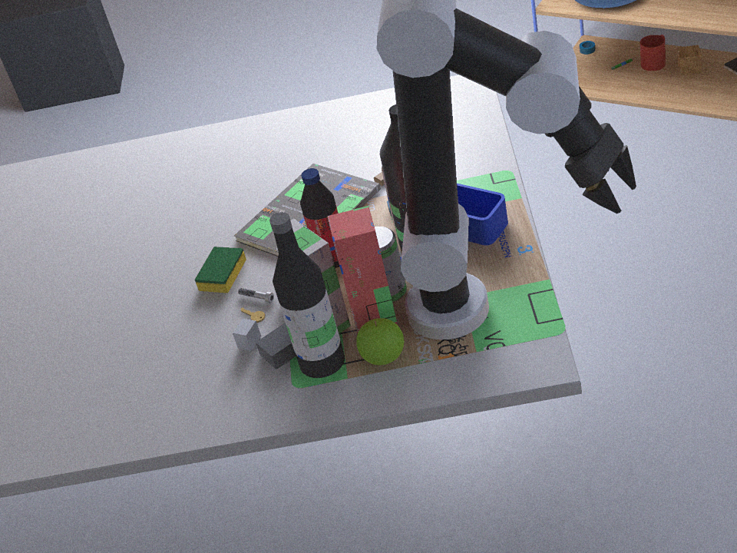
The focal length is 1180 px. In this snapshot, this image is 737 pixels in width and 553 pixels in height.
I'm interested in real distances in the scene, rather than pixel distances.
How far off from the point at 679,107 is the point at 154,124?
1.634m

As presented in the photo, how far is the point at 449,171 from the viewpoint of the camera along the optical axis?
5.700ft

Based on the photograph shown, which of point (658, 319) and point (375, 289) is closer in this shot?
point (375, 289)

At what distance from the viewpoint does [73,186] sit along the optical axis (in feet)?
8.043

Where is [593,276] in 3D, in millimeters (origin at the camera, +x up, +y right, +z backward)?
(-1, 551, -2890)

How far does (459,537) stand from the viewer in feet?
7.847

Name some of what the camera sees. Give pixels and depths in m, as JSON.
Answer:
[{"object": "sponge", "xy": [220, 269], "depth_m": 2.109}, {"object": "block", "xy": [246, 334], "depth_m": 1.955}]

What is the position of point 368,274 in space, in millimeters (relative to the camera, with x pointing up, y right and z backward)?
(3, 1, -1850)

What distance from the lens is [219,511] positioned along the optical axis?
255.6cm

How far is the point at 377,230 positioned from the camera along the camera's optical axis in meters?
1.958

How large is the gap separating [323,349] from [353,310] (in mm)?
82

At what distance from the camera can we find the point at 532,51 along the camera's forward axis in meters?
1.658

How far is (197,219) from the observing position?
2.285 m

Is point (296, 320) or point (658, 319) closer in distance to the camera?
point (296, 320)

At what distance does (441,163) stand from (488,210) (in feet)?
1.370

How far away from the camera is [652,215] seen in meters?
3.020

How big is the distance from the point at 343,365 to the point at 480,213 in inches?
16.38

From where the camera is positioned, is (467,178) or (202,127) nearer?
(467,178)
